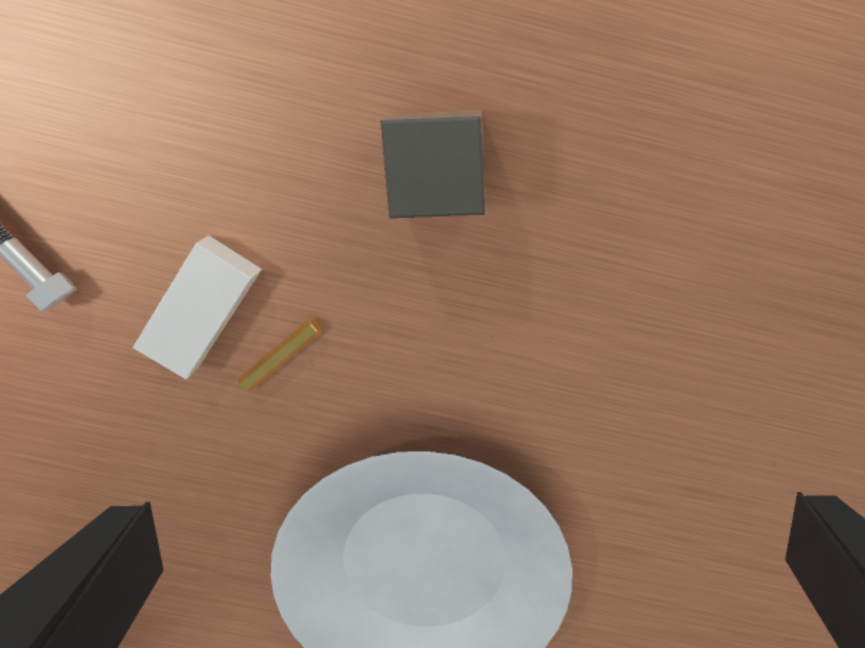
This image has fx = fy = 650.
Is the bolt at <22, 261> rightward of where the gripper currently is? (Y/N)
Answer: N
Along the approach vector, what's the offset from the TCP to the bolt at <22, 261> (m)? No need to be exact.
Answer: The remaining forward travel before the fingers are even with the bolt at <22, 261> is 0.18 m.
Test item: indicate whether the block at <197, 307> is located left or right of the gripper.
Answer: With respect to the fingers, the block at <197, 307> is located on the left.
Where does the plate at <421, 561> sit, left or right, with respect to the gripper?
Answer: The plate at <421, 561> is positioned to the gripper's left.
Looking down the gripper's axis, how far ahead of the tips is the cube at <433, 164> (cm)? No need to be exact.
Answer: Counting only the direction the gripper points, the cube at <433, 164> is ahead of the jaw tips by 15 cm.
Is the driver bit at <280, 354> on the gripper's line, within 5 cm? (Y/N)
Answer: N
